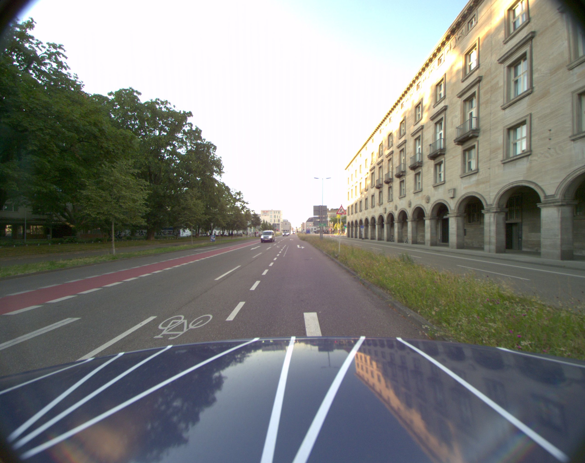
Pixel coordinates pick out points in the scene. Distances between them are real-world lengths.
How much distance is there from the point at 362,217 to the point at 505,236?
30.8 meters

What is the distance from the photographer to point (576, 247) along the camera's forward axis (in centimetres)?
1322

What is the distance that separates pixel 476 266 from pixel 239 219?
124ft

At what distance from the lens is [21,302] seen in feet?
17.6

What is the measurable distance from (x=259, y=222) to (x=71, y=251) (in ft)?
153

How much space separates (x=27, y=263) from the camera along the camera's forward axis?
11674mm

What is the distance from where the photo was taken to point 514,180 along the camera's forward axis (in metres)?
13.7

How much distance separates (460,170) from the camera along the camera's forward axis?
18.3 meters

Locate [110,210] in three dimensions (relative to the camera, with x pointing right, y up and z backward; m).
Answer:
(-12.01, 1.52, -13.46)

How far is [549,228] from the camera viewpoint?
11.9 meters

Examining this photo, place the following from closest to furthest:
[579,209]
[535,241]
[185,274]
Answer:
[185,274] → [579,209] → [535,241]

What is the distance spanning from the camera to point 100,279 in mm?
8054

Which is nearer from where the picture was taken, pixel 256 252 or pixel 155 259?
pixel 155 259

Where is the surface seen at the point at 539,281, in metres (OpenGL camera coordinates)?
(8.87, -1.72, -7.41)

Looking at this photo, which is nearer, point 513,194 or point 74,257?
point 74,257

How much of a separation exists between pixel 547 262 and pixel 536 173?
5353mm

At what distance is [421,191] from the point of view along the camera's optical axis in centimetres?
2378

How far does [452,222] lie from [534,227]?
503cm

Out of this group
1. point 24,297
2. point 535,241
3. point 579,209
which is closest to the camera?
point 24,297

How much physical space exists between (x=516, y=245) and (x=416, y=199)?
9.97 m

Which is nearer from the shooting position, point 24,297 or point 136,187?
point 24,297

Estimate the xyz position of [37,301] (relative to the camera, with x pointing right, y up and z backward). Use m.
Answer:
(-6.86, -1.80, -5.51)

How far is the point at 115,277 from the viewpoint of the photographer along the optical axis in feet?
27.2
